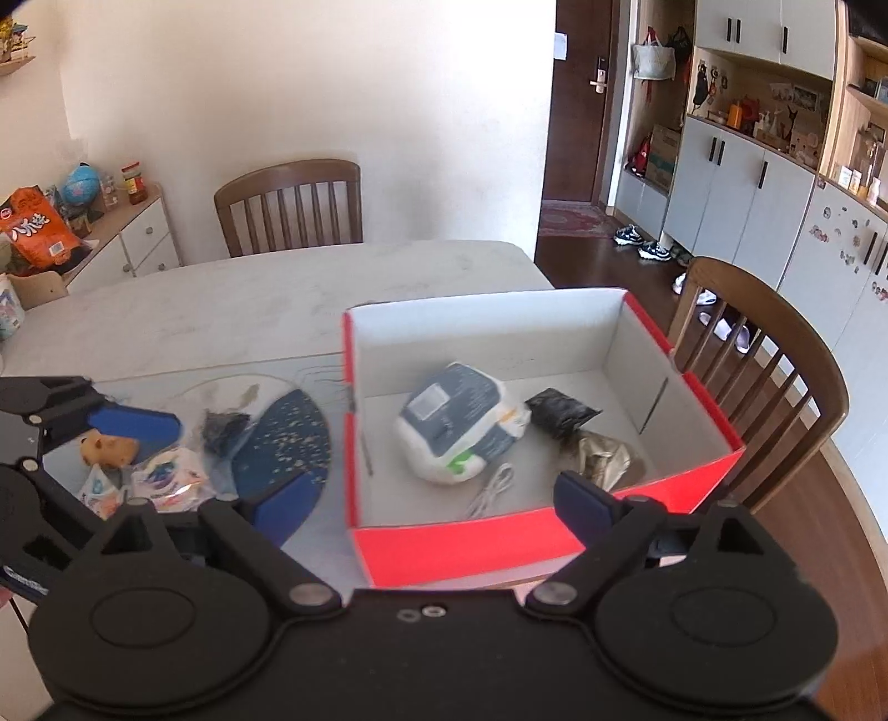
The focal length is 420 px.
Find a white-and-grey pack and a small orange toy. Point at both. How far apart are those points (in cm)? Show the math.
White-and-grey pack: at (458, 425), depth ≈ 35.3 cm
Small orange toy: at (109, 450), depth ≈ 31.9 cm
Difference in the image plane ≈ 35.1 cm
Depth difference = 35.3 - 31.9 = 3.4 cm
Straight-line distance = √(difference in the image plane² + depth difference²) = √(35.1² + 3.4²) = 35.3 cm
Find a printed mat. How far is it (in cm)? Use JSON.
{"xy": [289, 438], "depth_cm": 38.9}
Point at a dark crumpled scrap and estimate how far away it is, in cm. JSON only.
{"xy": [222, 430], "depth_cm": 36.0}
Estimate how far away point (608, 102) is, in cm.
233.0
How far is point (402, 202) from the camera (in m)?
1.268
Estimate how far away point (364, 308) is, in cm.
35.6
